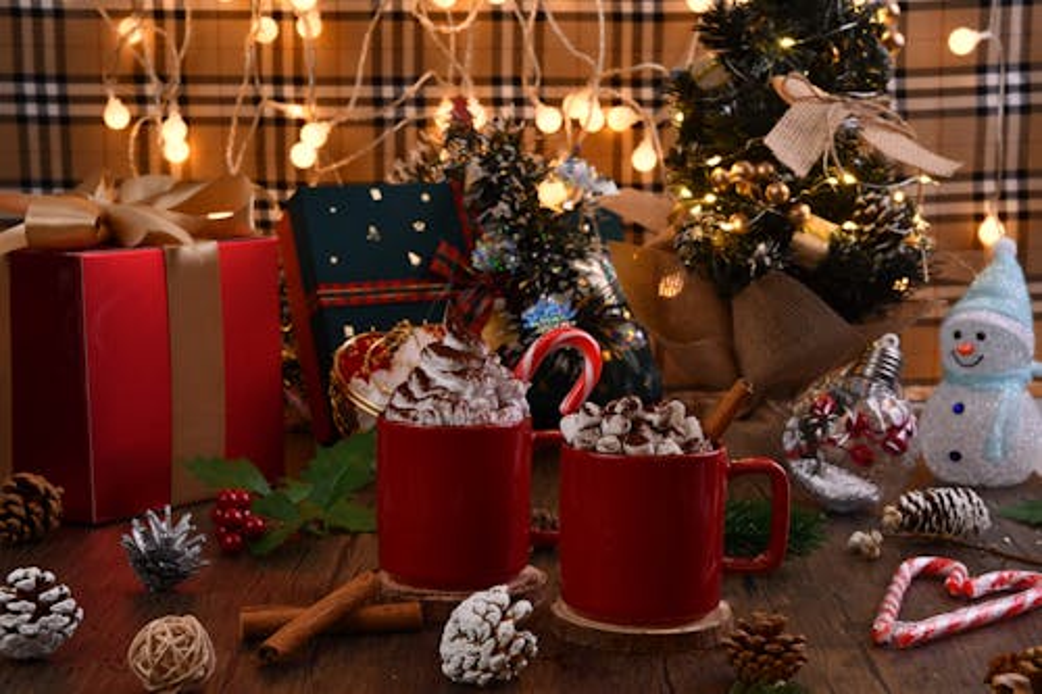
**Question:** Does the blue gift box near x=365, y=267 fit in 0.09 m of space side to side? Answer yes or no.
**Answer:** no

**Question:** How long does the bundle of cinnamon sticks near x=328, y=617 measure from end to end?
**Answer:** 0.09 m

**Question:** Tell me the distance from the camera to the bundle of cinnamon sticks near x=328, y=617.
**Answer:** 1.11 m

